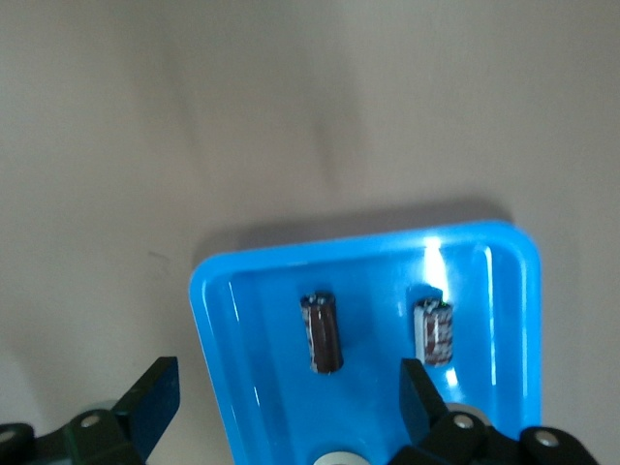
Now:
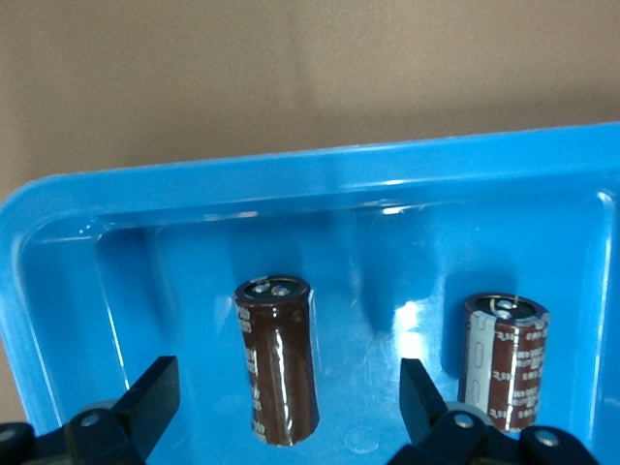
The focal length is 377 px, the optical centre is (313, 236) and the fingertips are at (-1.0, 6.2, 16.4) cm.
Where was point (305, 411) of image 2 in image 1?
[336, 356]
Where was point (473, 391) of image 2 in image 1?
[417, 347]
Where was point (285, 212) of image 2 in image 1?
[322, 262]
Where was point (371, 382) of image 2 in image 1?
[370, 344]
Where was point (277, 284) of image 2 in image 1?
[319, 296]
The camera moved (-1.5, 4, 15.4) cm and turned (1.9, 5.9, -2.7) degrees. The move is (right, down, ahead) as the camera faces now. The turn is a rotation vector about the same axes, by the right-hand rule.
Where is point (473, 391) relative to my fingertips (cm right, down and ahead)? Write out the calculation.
Same point in image 1: (417, 347)
Lens distortion: small
With the camera's turn undone = (417, 347) rotated by (-1.9, -5.9, 2.7) degrees = (372, 362)
Disparity in x = 372 - 473 = -101 px
Pixels from centre = 372 - 313 = 59 px
Depth = (focal length * move right - pixels from centre * move ahead) / disparity = (377 * (-1.5) - 59 * 15.4) / (-101) = (-565.5 - 908.6) / (-101) = -1474.1 / (-101) = 14.6 cm
Right of the camera = (x - centre x) * depth / focal length = (473 - 313) * 14.6 / 377 = 6.2 cm
Down from the camera = (y - centre y) * depth / focal length = (391 - 236) * 14.6 / 377 = 6.0 cm
From the fingertips = (right, down, depth) - fingertips = (6.2, 6.0, 14.6) - (-1.0, 6.2, 16.4) = (7.2, -0.2, -1.8) cm
Between the fingers? no
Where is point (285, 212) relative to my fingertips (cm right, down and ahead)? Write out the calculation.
Same point in image 1: (322, 262)
Lens distortion: small
With the camera's turn undone = (322, 262) rotated by (-1.9, -5.9, 2.7) degrees = (282, 274)
Disparity in y = 274 - 212 = 62 px
Pixels from centre = 274 - 236 = 38 px
Depth = (focal length * move down - pixels from centre * move ahead) / disparity = (377 * 4 - 38 * 15.4) / 62 = (1508 - 585.2) / 62 = 922.8 / 62 = 14.9 cm
Right of the camera = (x - centre x) * depth / focal length = (285 - 313) * 14.9 / 377 = -1.1 cm
Down from the camera = (y - centre y) * depth / focal length = (212 - 236) * 14.9 / 377 = -0.9 cm
From the fingertips = (right, down, depth) - fingertips = (-1.1, -0.9, 14.9) - (-1.0, 6.2, 16.4) = (-0.1, -7.1, -1.5) cm
Between the fingers? no
